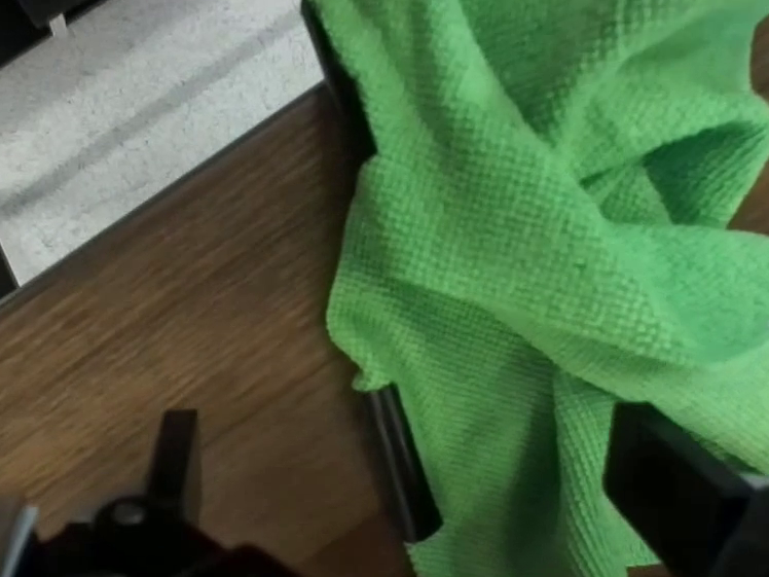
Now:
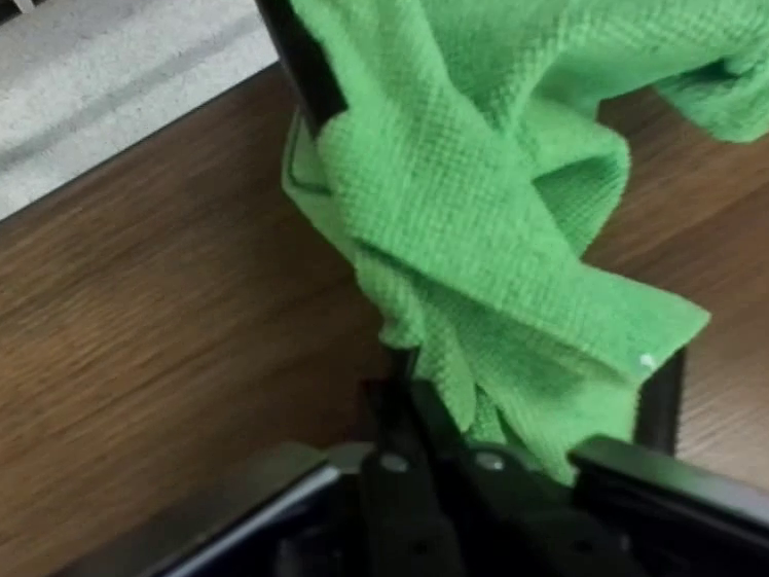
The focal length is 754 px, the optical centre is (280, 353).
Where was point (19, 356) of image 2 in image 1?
[109, 397]
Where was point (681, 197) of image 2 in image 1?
out of view
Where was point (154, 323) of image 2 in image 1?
[254, 348]
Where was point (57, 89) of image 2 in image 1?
[62, 128]
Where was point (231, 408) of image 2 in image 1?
[341, 435]
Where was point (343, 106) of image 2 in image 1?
moved
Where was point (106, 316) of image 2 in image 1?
[201, 344]
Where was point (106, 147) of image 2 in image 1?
[116, 182]
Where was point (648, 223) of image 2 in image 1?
out of view
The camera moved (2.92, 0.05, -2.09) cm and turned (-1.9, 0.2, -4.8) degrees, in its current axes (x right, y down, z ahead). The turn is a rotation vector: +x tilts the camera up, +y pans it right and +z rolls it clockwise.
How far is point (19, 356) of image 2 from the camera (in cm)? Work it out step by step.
In image 1: (109, 397)
Lens distortion: small
With the camera's turn undone = (109, 397) rotated by (1.9, -0.2, 4.8) degrees = (104, 357)
Disparity in x = 104 - 19 = 85 px
Pixels from centre = 104 - 280 = -176 px
Depth = (focal length × move right - pixels from centre × move ahead) / disparity = (754 × 2.92 - (-176) × (-2.09)) / 85 = (2201.68 - 367.84) / 85 = 1833.84 / 85 = 21.6 cm
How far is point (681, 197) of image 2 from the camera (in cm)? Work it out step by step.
In image 1: out of view, so can't triangulate
Estimated depth ≈ 23.9 cm
